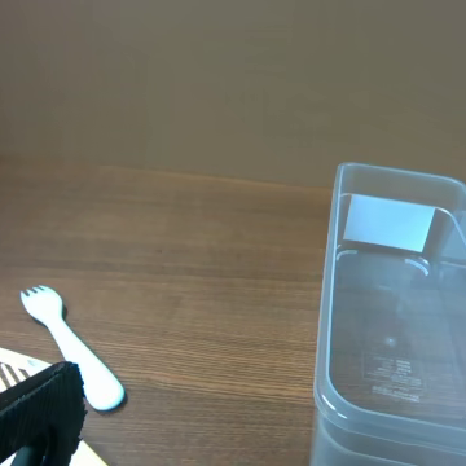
| sideways and up-down TCP shift to the empty container at [416, 387] | Right by 9.7 centimeters / down by 17.0 centimeters |
| the empty container at [416, 387] forward offset from the gripper tips along the gripper's axis | 16.2 centimeters |
